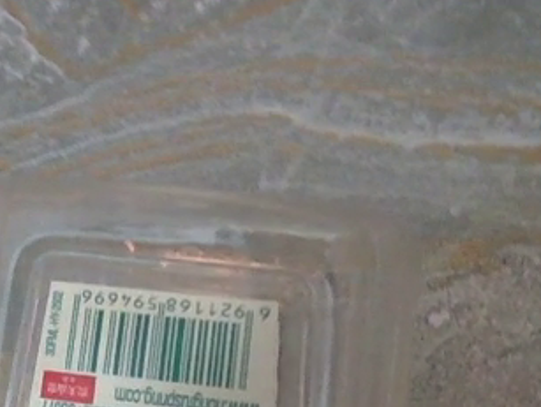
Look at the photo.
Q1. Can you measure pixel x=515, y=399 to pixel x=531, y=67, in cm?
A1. 6.6

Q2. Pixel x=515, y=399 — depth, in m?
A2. 0.131

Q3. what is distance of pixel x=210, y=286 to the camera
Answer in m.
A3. 0.136

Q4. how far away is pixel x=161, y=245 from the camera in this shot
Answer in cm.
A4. 13.9

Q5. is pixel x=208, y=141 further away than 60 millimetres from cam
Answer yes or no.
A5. yes

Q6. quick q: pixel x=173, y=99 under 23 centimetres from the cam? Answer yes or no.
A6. yes

